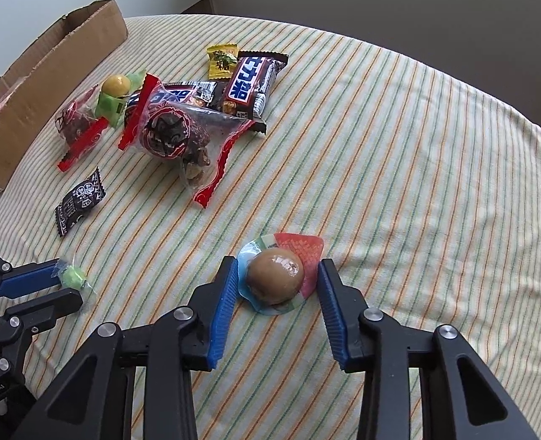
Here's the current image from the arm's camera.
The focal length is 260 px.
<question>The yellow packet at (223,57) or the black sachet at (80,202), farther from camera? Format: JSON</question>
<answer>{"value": "yellow packet"}</answer>
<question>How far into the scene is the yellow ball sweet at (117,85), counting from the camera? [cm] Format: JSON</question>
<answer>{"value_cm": 17.7}</answer>
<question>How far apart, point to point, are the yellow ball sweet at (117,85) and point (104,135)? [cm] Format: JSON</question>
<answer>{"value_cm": 5.1}</answer>
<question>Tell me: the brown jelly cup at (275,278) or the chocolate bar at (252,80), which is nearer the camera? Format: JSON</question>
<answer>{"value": "brown jelly cup"}</answer>
